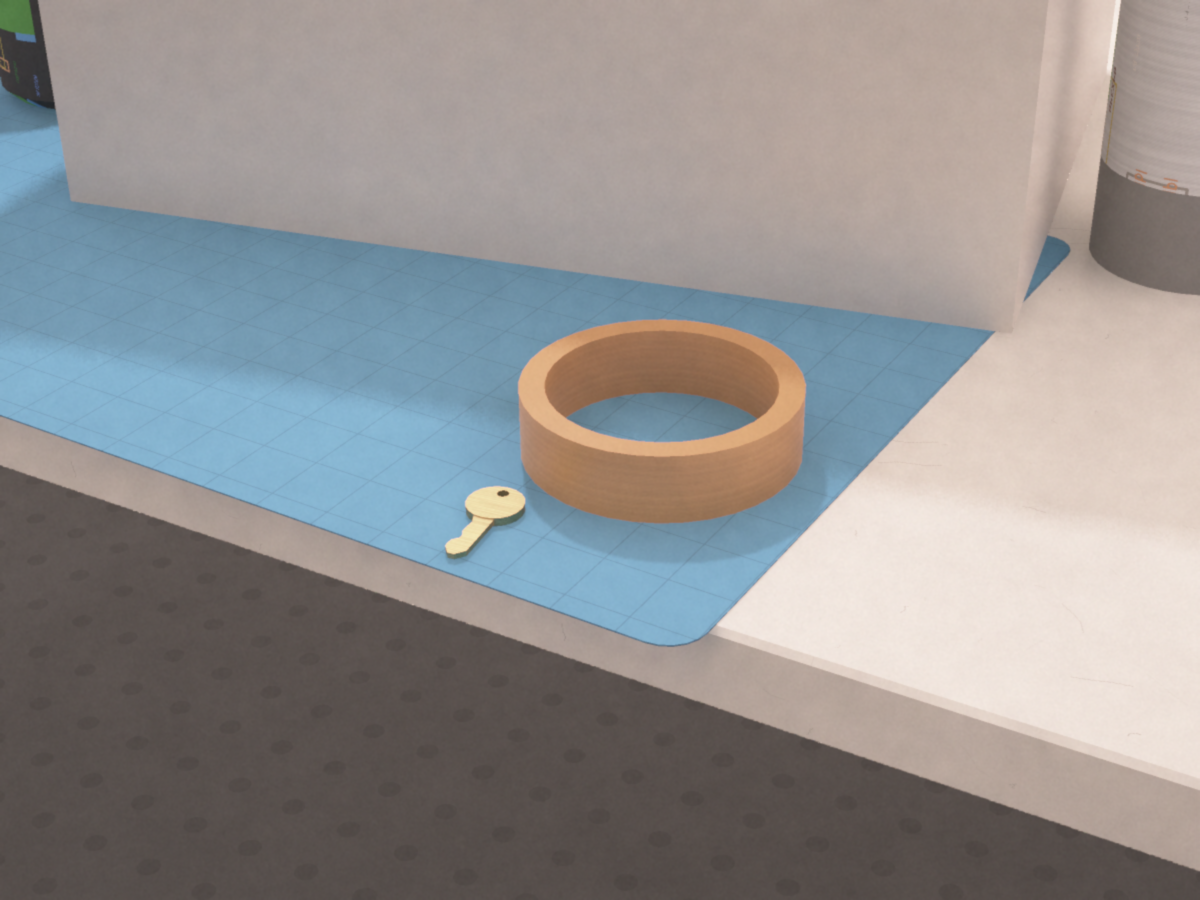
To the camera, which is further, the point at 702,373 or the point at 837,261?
the point at 837,261

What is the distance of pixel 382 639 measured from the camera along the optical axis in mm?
1572

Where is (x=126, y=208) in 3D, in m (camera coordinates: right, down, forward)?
(-0.201, -0.102, 0.802)

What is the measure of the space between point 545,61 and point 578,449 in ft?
0.62

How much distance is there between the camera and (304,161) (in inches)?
29.93

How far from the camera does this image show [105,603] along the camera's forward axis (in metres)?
1.62

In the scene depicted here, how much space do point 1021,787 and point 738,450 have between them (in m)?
0.14

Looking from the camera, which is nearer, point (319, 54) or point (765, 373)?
point (765, 373)

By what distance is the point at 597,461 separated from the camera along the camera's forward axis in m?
0.58

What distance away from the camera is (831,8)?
0.66 meters

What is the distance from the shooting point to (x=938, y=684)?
1.686 feet

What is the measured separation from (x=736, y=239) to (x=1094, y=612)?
0.23 meters

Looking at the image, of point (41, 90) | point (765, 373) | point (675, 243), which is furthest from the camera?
point (41, 90)

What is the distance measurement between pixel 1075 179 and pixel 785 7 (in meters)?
0.22

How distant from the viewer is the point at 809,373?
0.67 metres

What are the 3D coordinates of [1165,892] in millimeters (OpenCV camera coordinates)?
(390, 306, 1307)

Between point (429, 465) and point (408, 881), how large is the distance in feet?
2.53

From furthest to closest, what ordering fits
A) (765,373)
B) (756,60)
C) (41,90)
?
(41,90)
(756,60)
(765,373)

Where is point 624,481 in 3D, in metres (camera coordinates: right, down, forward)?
(0.007, 0.010, 0.578)

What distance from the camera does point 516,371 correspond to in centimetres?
67.1

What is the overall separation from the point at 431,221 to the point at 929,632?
12.07 inches

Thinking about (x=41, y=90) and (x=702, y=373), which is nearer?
(x=702, y=373)

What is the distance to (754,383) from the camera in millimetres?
635
